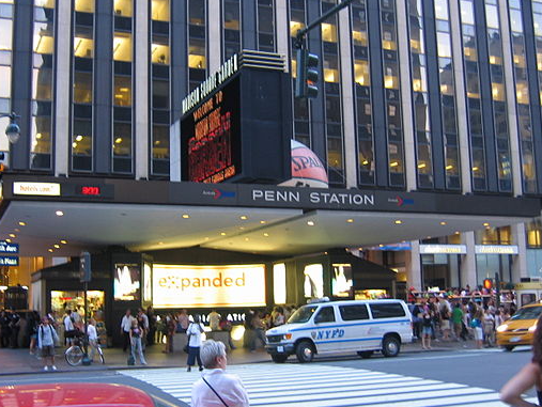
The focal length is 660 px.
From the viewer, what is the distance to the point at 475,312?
3092 cm

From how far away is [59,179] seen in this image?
68.4 feet

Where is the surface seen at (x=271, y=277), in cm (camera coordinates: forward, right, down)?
(3809, -1, 424)

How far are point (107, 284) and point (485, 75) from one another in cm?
3948

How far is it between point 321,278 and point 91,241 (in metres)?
11.6

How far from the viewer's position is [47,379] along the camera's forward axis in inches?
704

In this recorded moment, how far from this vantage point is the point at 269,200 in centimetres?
2355

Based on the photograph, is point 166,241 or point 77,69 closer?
point 166,241

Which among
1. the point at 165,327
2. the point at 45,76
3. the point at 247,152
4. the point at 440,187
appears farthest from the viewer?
the point at 440,187

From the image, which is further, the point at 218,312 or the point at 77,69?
the point at 77,69

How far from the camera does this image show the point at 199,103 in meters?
26.7

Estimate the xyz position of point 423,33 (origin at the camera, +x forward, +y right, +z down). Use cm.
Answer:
(5531, 1256, -1399)

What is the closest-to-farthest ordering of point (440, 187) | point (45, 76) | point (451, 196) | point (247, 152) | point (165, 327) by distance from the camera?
point (247, 152) → point (451, 196) → point (165, 327) → point (45, 76) → point (440, 187)

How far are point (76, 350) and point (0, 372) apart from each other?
10.6 feet

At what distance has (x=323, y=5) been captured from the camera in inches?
2053

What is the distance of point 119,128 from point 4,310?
15727 millimetres

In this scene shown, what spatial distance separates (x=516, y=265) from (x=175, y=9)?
35.9m

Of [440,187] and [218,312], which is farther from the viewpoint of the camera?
[440,187]

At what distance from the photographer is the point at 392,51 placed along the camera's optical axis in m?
53.9

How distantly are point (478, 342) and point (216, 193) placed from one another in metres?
13.7

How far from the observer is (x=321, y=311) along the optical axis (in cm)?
2309

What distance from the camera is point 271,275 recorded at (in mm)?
38125

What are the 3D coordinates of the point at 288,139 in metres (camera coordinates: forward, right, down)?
(23.30, 0.59, -2.25)
